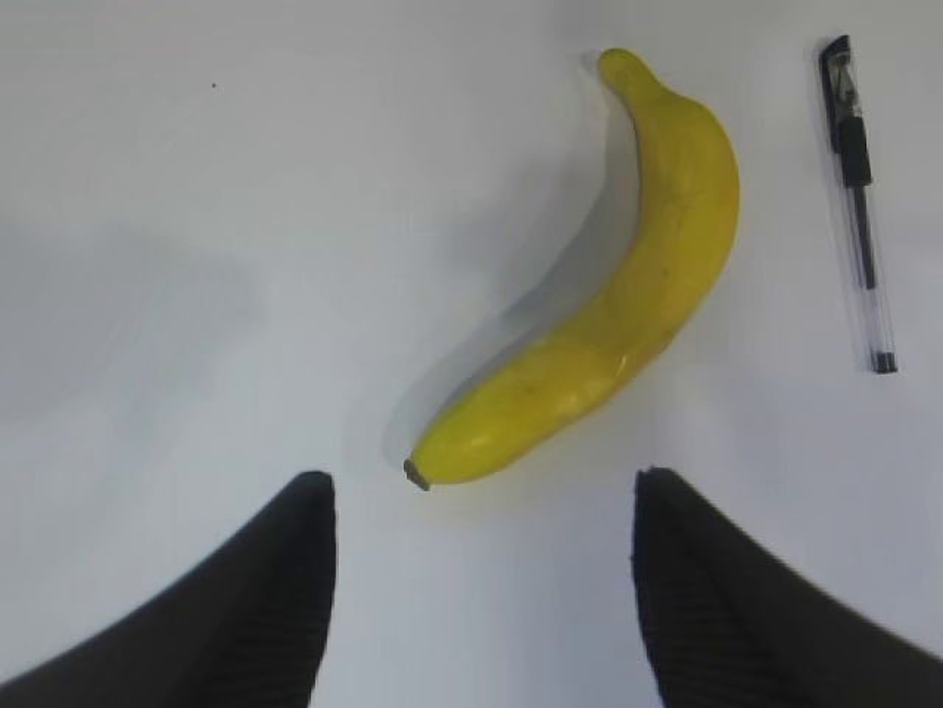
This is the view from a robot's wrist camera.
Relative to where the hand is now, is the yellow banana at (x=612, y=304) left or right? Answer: Right
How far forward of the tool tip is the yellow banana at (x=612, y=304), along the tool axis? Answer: 6.2 in
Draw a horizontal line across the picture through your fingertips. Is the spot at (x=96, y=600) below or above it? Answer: Below
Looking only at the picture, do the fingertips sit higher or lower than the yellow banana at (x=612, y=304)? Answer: Lower
